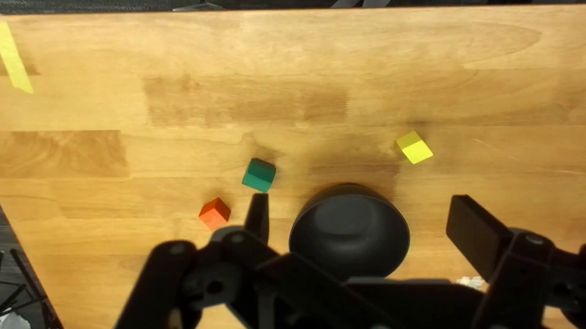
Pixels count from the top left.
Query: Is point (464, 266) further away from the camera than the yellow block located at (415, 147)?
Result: Yes.
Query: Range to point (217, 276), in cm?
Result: Approximately 11.3cm.
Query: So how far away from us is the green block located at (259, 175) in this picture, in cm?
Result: It's about 46.3cm away.
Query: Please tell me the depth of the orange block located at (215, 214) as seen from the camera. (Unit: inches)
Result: The orange block located at (215, 214) sits about 19.8in away.
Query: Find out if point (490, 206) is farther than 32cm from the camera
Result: Yes.
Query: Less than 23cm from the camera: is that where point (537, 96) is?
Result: No.
